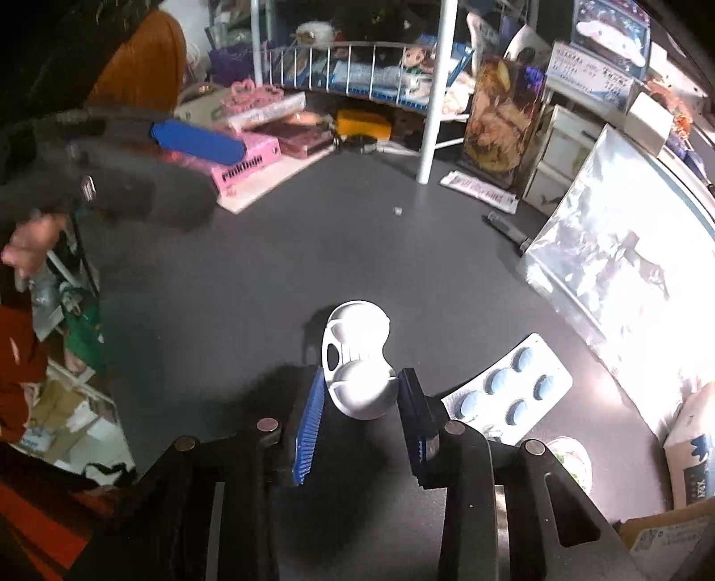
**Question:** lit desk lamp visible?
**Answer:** no

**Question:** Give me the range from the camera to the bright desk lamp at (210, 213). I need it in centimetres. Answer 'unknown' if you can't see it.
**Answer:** unknown

**Question:** Give a pixel on a dark desk, and its distance along the optical axis in centimetres. Answer 'unknown' if you can't see it.
**Answer:** (268, 268), 18.2cm

